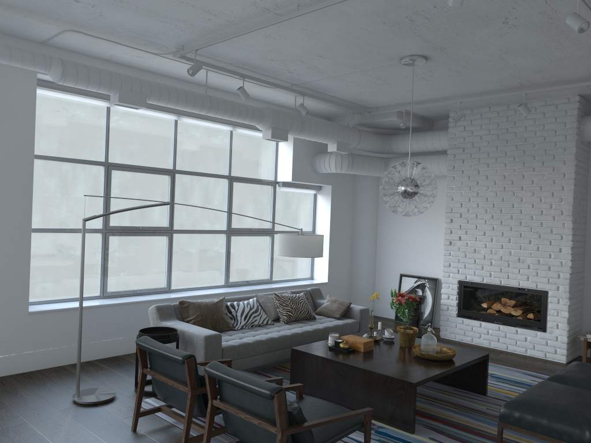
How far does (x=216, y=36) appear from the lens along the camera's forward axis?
15.1ft

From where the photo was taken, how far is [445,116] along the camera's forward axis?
25.1 feet

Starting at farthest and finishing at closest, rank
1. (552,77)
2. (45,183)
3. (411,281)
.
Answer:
(45,183) > (411,281) > (552,77)

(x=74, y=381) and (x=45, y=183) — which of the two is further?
(x=45, y=183)

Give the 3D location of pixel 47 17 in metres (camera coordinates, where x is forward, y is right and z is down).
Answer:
(4.32, -2.10, -1.72)

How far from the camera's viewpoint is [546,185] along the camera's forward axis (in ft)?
20.8

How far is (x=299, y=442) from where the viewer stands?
9.83 ft

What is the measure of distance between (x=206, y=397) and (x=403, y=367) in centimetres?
168

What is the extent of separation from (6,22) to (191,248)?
20.2m

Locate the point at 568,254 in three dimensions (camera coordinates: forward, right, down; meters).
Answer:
(6.14, 3.27, 0.40)

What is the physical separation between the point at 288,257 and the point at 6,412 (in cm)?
2651

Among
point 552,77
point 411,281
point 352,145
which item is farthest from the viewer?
point 411,281

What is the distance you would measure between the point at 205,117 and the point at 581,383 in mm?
5112

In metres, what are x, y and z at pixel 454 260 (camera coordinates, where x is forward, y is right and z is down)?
(7.13, 2.22, 0.54)

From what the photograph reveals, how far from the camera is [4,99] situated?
15.8 feet

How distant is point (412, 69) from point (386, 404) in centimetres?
313

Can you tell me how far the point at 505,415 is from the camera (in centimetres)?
339

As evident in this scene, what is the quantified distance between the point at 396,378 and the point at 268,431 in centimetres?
142

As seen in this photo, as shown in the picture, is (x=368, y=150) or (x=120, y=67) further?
(x=368, y=150)

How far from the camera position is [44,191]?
717 inches

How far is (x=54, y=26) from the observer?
4.52 meters

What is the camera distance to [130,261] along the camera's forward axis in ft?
70.9

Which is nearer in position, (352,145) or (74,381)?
(74,381)
